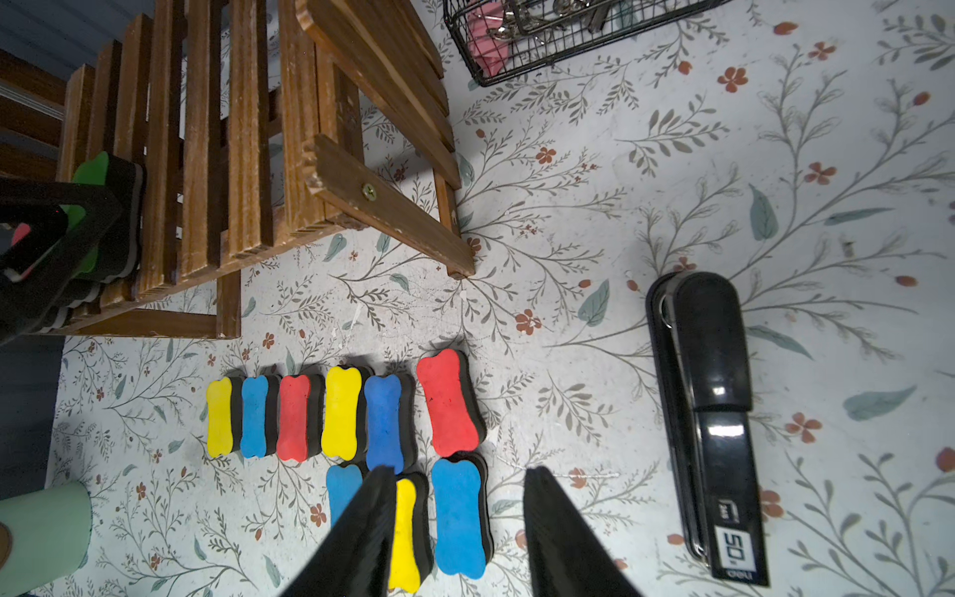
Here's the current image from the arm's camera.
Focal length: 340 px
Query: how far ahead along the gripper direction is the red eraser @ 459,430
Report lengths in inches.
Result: Moving straight along its axis, the tool tip reaches the level of the red eraser @ 459,430 after 4.6in.
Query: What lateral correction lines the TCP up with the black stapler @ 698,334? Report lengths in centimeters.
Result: Measured sideways from the fingers, the position of the black stapler @ 698,334 is 11.7cm right.
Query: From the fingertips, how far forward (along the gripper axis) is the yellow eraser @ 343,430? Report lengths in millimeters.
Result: Counting only the direction the gripper points, the yellow eraser @ 343,430 is ahead of the jaw tips by 147mm.
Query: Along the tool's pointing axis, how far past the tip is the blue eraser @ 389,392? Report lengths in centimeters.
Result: Projected onto the approach axis, the distance from the fingertips to the blue eraser @ 389,392 comes to 14.9cm.
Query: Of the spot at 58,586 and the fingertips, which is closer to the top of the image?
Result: The fingertips are nearer the top of the image than the spot at 58,586.
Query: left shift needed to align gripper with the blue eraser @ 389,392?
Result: yes
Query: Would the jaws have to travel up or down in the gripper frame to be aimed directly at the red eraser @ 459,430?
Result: For pointing at the red eraser @ 459,430, the required vertical shift in the tool frame is down.
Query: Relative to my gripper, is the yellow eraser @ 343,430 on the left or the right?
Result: To bring the tool in line with the yellow eraser @ 343,430, nudge it left.
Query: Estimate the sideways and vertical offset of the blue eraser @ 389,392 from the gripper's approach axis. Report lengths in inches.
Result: Aligning the claw with the blue eraser @ 389,392 in the end effector's frame takes 2.4in left and 4.1in down.
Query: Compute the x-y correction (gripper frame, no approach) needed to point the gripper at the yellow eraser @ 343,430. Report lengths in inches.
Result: The alignment correction needed for the yellow eraser @ 343,430 in gripper coordinates is 4.1in left and 5.6in down.
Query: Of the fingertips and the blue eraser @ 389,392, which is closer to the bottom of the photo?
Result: The fingertips are nearer the bottom of the photo than the blue eraser @ 389,392.
